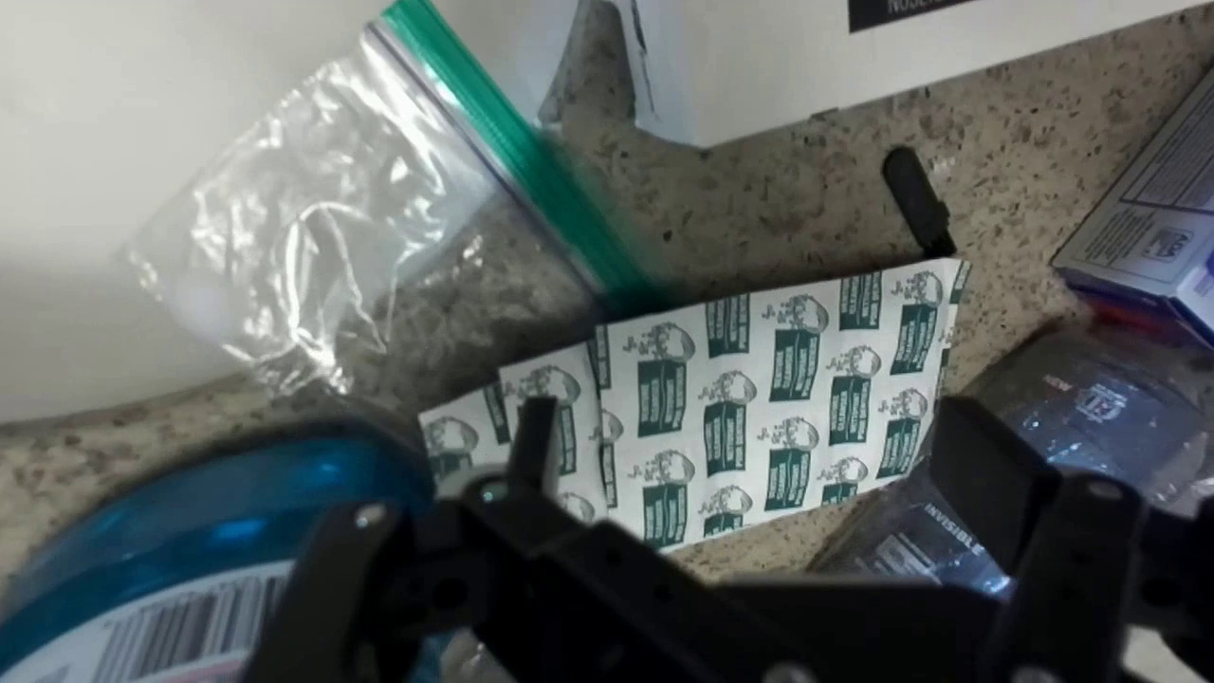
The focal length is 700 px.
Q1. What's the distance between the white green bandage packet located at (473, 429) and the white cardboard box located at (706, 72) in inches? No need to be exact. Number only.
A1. 5

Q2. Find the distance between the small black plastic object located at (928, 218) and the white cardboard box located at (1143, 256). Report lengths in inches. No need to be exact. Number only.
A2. 3

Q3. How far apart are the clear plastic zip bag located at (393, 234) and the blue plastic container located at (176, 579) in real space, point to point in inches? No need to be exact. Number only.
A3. 4

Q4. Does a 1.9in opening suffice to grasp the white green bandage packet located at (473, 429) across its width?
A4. yes

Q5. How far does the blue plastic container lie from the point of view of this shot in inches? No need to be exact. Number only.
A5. 6

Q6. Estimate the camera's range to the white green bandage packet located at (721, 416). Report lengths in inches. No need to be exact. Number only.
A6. 9

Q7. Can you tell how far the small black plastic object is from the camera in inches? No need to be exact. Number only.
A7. 9

